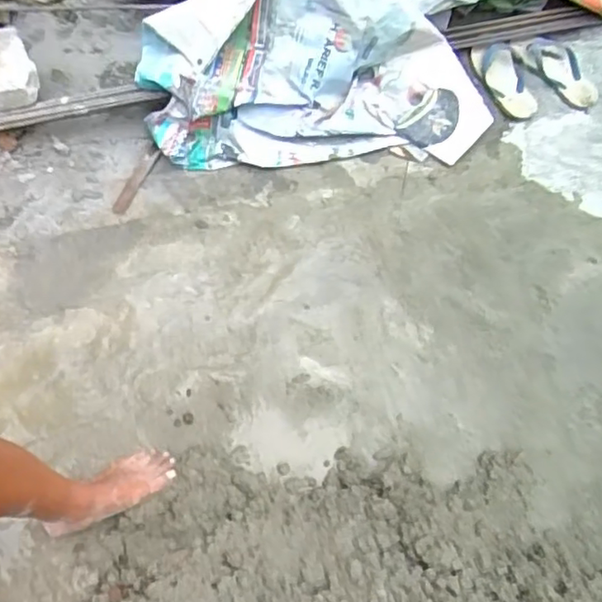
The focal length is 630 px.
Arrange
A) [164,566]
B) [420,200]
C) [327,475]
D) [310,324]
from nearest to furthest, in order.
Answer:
[164,566] → [327,475] → [310,324] → [420,200]

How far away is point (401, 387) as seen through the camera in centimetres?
129.3

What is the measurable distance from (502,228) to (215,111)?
71.7 cm

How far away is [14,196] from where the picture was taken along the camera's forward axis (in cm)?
140.3

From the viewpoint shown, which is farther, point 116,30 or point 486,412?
point 116,30

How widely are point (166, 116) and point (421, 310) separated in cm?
71.9

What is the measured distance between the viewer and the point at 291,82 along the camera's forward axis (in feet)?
4.952

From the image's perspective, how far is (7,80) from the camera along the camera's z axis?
54.18 inches

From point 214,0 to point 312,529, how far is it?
116.9 cm

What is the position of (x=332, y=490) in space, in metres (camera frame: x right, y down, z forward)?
(0.058, 0.351, 1.156)

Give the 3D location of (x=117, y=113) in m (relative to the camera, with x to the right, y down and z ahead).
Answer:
(-0.444, -0.454, 1.512)

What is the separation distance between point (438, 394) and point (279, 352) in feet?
1.122

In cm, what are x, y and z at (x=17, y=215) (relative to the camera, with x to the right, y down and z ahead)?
(-62.9, -18.9, 138.2)

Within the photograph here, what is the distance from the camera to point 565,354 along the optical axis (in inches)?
52.72

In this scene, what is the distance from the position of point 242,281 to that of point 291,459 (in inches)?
15.67

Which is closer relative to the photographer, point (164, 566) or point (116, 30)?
point (164, 566)

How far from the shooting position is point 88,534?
1.139 metres

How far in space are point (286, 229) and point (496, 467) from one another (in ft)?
2.206

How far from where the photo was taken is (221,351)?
1304 mm

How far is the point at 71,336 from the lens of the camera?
129.6cm

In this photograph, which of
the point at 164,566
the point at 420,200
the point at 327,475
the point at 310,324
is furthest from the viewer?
the point at 420,200

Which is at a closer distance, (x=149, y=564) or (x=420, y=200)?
(x=149, y=564)

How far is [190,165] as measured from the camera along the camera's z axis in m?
1.480
